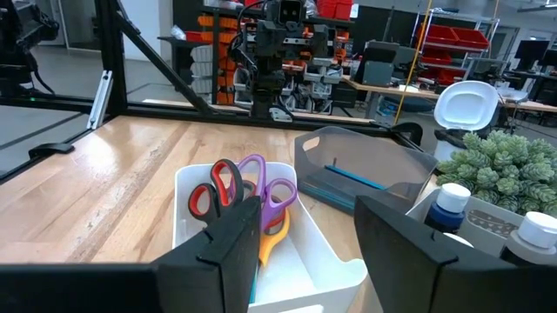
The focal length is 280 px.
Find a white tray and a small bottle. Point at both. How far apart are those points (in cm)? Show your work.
White tray: at (310, 282), depth ≈ 28.5 cm
Small bottle: at (446, 214), depth ≈ 29.1 cm
Offset in the image plane ≈ 15.9 cm
Depth offset = 29.1 - 28.5 = 0.6 cm
Straight-line distance = √(offset in the image plane² + depth offset²) = √(15.9² + 0.6²) = 15.9 cm
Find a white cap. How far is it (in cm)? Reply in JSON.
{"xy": [538, 226], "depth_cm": 24.6}
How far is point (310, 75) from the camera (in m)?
2.19
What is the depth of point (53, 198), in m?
0.37
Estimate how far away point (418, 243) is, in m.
0.07
